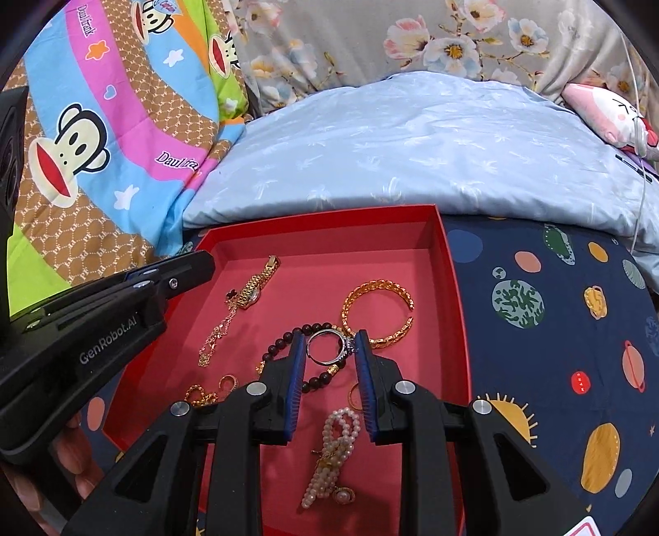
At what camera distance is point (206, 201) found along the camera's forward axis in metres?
0.362

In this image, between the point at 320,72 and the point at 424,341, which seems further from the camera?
the point at 320,72

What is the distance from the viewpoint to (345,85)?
2.650 feet

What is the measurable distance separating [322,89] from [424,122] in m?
0.664

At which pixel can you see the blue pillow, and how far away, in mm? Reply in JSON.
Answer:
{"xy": [412, 157], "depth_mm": 306}

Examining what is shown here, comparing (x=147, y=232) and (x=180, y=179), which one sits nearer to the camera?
(x=147, y=232)

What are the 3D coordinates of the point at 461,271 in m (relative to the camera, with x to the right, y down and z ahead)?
(0.116, -0.005, 0.208)

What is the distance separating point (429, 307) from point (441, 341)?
32 millimetres

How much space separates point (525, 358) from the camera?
13.8cm

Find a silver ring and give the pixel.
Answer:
(328, 349)

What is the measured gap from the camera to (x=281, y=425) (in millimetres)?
65

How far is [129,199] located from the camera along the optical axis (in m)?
0.350

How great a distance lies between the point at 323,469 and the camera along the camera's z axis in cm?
11.5

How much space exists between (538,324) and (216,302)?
0.303m

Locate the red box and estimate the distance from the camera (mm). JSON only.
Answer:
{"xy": [447, 264], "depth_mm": 161}

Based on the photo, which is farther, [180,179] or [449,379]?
[180,179]

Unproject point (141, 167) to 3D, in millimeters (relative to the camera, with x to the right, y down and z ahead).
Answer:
(-389, -226, 381)

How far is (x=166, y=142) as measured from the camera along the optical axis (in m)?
0.433

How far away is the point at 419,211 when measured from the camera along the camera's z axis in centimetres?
20.7

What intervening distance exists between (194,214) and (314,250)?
0.761 feet
